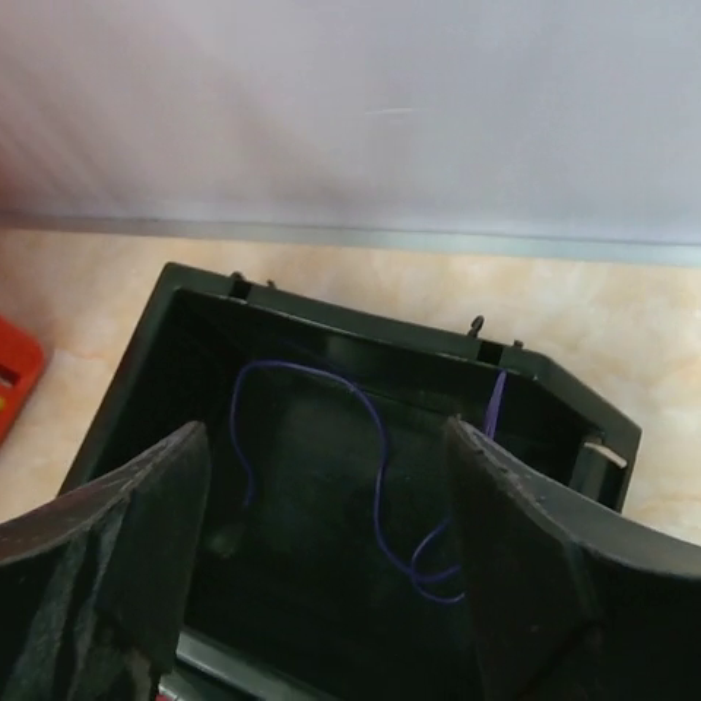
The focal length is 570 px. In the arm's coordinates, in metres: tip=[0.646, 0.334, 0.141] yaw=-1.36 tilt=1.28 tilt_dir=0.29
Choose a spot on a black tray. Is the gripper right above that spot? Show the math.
Black tray: pixel (298, 590)
Going straight down, the gripper lands at: (388, 496)
Error right in the image ≈ -0.040 m
Error up in the image ≈ -0.038 m
Image right, in the arm's axes = (cos(yaw), sin(yaw)) = (cos(-1.36), sin(-1.36)) = (0.209, -0.978)
Image up, in the arm's axes = (-sin(yaw), cos(yaw)) = (0.978, 0.209)
Move = error right × image right + error up × image up = -0.040 × (0.209, -0.978) + (-0.038) × (0.978, 0.209) = (-0.046, 0.031) m
New position = tip + move = (0.646, 0.334) + (-0.046, 0.031) = (0.600, 0.365) m
Distance to move = √((-0.046)² + 0.031²) = 0.055 m
Lined up (within 0.02 m)? 0.055 ≥ 0.02, so no
